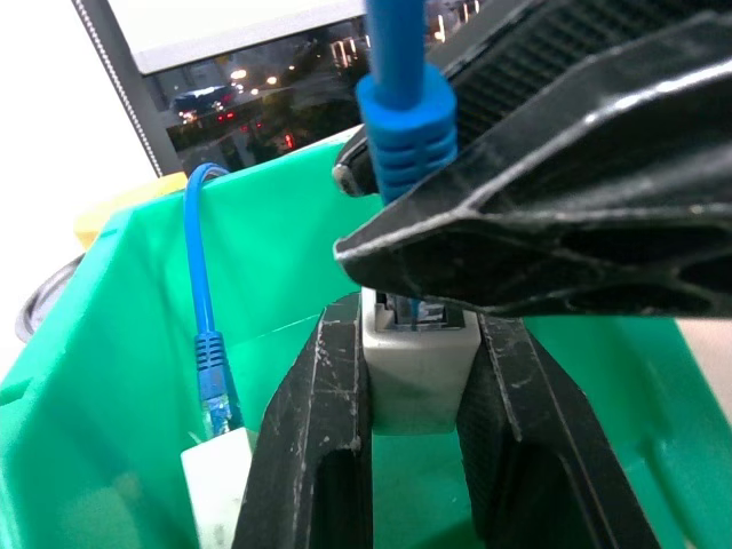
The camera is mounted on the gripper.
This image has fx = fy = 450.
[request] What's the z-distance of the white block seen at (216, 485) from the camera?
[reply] approximately 10.2 cm
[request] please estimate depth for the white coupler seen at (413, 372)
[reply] approximately 7.0 cm
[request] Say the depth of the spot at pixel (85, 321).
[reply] approximately 11.1 cm
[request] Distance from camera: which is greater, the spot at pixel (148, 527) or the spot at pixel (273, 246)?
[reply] the spot at pixel (273, 246)
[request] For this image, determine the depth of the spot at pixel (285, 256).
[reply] approximately 19.7 cm
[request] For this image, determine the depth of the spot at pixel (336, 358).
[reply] approximately 6.5 cm
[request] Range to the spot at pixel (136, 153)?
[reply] approximately 59.8 cm
